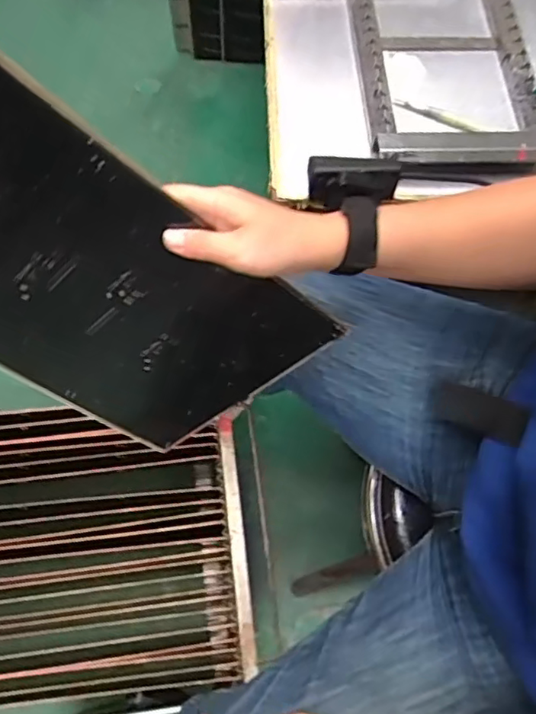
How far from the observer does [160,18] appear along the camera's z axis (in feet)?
4.37

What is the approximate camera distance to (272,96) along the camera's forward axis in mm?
645

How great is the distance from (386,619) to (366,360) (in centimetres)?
22.7

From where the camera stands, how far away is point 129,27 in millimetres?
1348

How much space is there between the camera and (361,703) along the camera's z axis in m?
0.48

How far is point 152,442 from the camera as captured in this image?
0.61 m

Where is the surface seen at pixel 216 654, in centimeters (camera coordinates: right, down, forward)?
(-6.0, 33.9, 68.5)

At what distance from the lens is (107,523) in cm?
72.3

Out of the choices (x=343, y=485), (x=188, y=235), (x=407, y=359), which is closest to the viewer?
(x=188, y=235)

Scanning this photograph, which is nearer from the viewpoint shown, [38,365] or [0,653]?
[38,365]

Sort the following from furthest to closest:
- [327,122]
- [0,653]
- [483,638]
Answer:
1. [327,122]
2. [0,653]
3. [483,638]

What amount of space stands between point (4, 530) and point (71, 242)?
0.46 m

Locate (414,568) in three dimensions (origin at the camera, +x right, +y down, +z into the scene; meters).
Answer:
(0.136, 0.195, 0.561)

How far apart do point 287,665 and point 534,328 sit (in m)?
0.39

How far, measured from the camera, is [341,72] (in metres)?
0.74

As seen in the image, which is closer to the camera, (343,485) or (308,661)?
(308,661)

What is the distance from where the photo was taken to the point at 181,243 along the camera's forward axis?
1.344ft

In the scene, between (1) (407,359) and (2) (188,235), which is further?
(1) (407,359)

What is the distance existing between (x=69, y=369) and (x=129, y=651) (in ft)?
1.15

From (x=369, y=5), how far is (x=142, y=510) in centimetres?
68.0

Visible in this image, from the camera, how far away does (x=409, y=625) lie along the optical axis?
50.9 cm

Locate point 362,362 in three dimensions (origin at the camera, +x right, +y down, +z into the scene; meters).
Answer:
(0.091, 0.004, 0.571)

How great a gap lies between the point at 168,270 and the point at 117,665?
473mm
